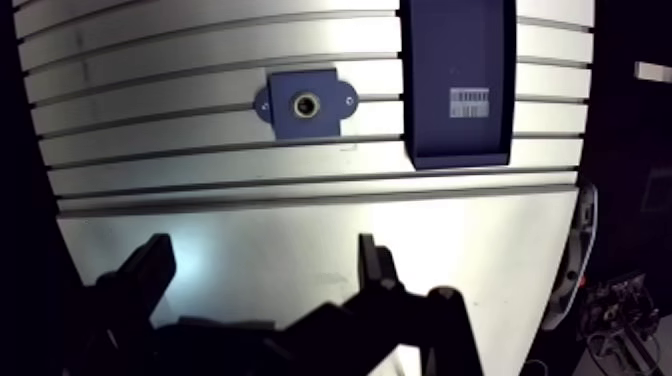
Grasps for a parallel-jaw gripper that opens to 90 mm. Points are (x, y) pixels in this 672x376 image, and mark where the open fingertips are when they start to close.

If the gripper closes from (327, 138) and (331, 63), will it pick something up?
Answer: Yes

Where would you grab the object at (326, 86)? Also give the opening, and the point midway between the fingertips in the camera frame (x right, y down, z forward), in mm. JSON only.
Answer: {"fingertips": [[295, 64], [299, 140]], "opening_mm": 90, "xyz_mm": [-39, -109, 427]}

